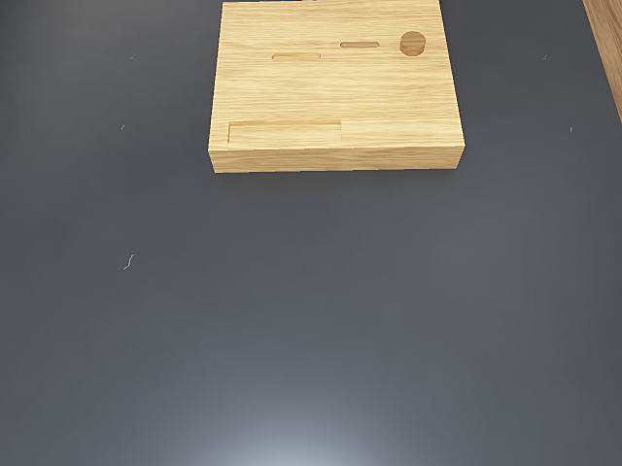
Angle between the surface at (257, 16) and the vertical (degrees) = 90
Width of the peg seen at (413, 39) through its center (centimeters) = 2.1
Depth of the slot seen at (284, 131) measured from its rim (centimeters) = 0.6
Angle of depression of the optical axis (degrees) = 62
